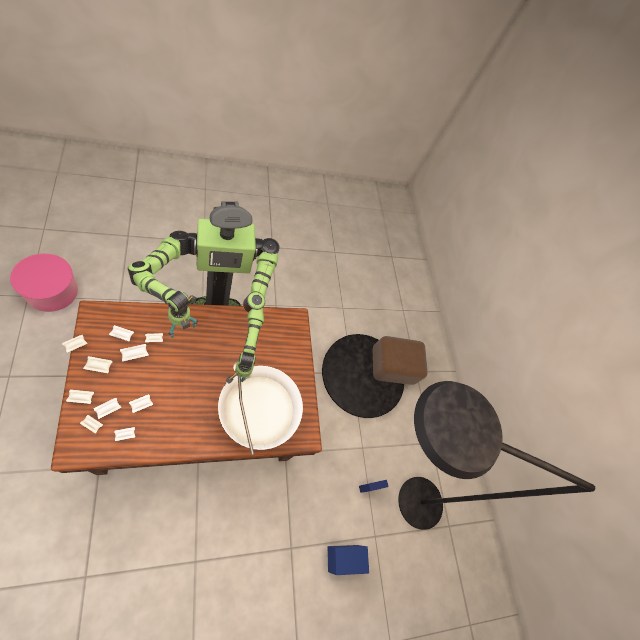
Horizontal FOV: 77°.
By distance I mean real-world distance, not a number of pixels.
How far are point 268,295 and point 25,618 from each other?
97.81 inches

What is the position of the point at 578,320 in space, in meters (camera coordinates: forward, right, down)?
(2.441, 1.578, 0.003)

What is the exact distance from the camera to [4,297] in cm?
282.5

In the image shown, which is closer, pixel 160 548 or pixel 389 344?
pixel 160 548

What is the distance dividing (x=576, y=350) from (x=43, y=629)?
340.1cm

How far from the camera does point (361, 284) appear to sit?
3.731 meters

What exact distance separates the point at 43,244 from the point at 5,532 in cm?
198.6

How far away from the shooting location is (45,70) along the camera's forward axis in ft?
9.890

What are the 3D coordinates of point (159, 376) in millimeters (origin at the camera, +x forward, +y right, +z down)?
(2156, -866, 305)

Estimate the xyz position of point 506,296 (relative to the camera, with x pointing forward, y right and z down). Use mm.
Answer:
(3022, 1409, -178)

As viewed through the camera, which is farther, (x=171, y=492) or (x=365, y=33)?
(x=365, y=33)

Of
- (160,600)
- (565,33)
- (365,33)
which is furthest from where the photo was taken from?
(365,33)

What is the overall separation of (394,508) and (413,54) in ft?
11.512

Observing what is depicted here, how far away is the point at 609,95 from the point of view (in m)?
2.291

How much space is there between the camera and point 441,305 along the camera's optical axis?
150.97 inches

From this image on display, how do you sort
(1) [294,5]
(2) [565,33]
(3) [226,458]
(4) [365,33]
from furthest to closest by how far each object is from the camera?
1. (4) [365,33]
2. (1) [294,5]
3. (2) [565,33]
4. (3) [226,458]

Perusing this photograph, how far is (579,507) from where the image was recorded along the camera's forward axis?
7.880ft

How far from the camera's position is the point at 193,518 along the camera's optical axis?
255.0cm

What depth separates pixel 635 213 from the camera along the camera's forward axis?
2136 mm

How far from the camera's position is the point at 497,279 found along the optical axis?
122.78 inches

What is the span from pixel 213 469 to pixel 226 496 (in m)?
0.196

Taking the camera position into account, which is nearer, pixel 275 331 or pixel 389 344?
pixel 275 331

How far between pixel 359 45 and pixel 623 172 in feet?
6.840
